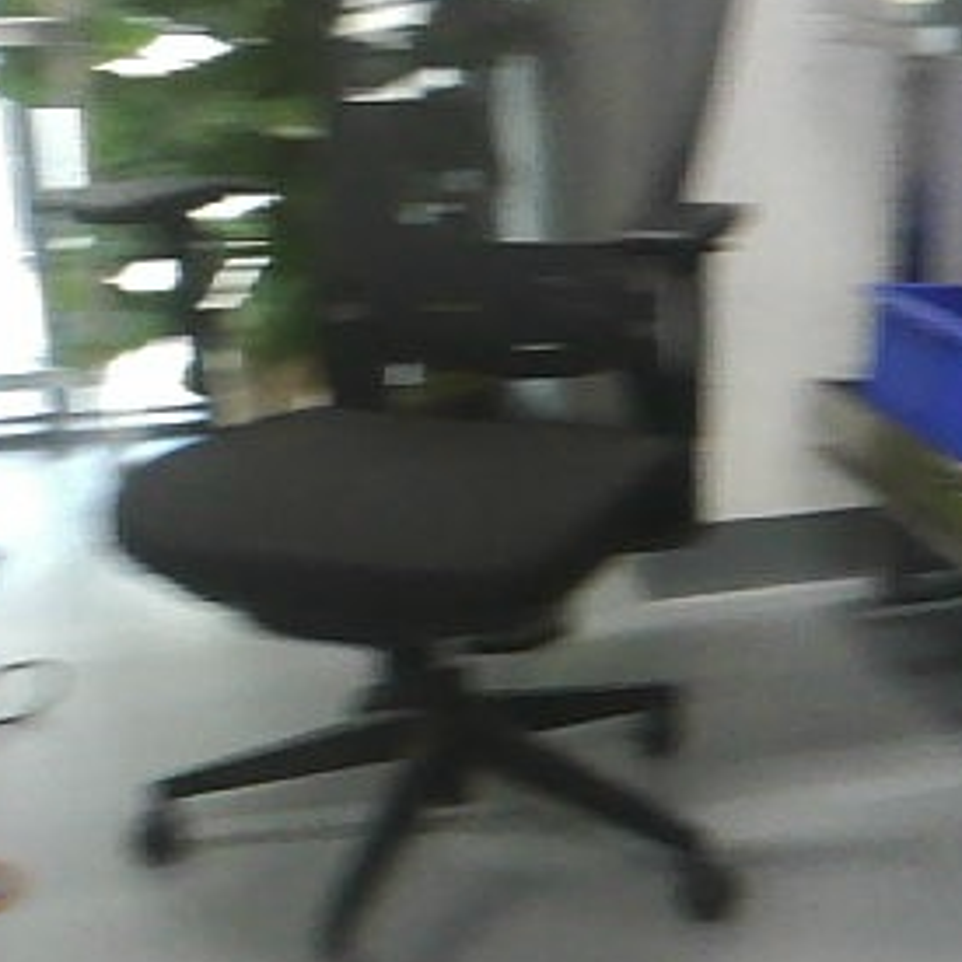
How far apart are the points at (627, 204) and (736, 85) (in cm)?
16.9
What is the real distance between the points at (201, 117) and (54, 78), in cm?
45.2
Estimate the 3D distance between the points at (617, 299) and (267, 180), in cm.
101.6
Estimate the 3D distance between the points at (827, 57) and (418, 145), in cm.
70.1
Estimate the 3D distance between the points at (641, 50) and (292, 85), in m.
1.022
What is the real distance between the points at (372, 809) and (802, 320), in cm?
97.9
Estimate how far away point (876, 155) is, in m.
2.422
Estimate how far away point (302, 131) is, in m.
2.611
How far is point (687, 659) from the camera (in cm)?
250.8
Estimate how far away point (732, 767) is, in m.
2.165
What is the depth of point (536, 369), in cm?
194.2
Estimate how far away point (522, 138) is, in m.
1.906
